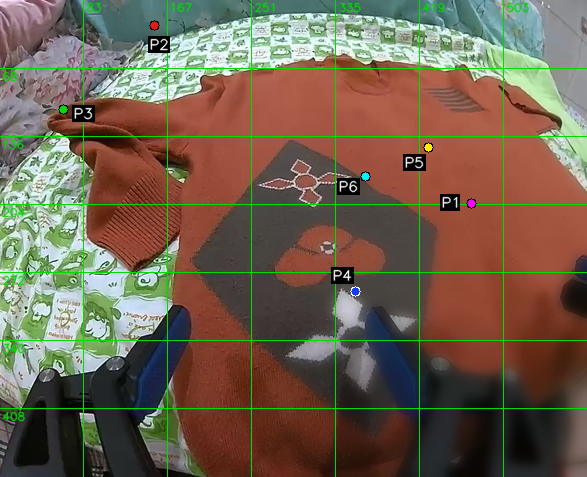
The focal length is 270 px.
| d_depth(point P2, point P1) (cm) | 20.7 |
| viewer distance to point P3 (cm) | 18.3 |
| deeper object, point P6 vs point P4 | point P6 |
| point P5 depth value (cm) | 24.9 |
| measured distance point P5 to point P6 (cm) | 10.0 |
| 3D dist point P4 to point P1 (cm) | 14.3 |
